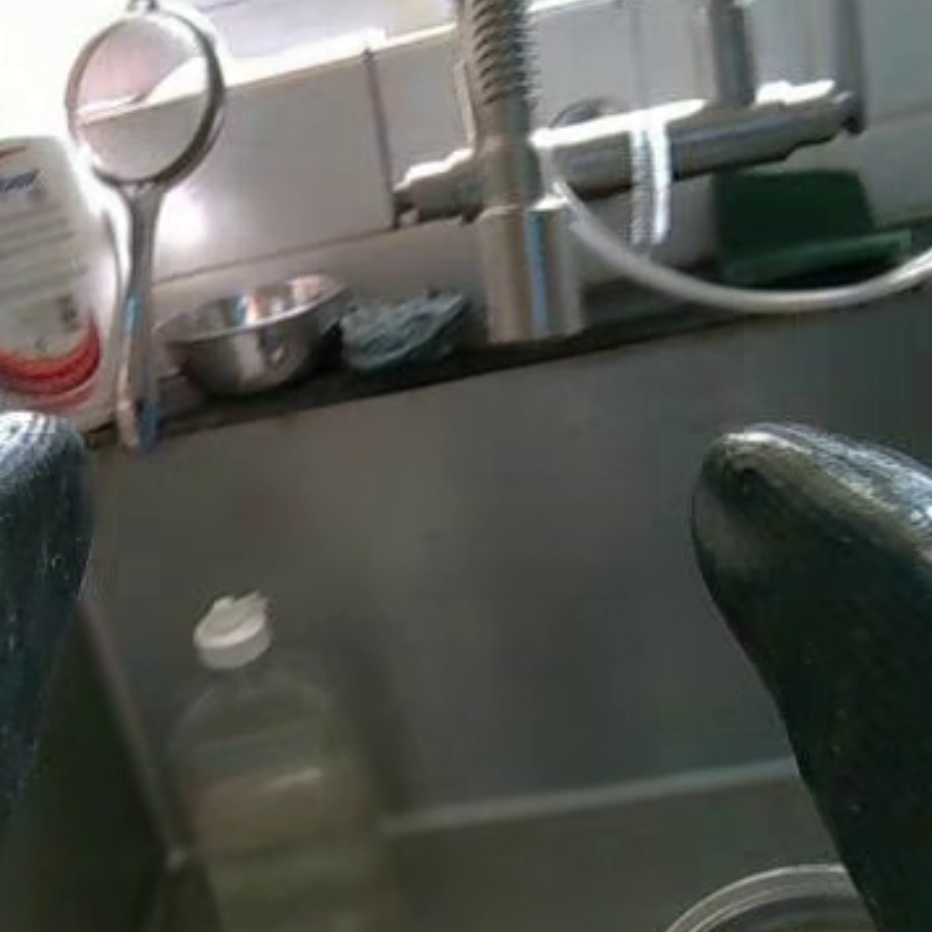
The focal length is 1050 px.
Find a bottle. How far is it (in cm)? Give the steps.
Pixel: (272, 807)
Edge pixels: (188, 810), (365, 763)
Size in pixels = sqrt((365 - 188)^2 + (810 - 763)^2) = 183 px
True size ≈ 7.4 cm
Distance from the camera = focal length * true size / size in pixels = 1050 * 7.4 / 183 = 42.5 cm
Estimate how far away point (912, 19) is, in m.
0.423
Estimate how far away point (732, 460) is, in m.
0.093
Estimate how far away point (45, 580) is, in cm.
8.6
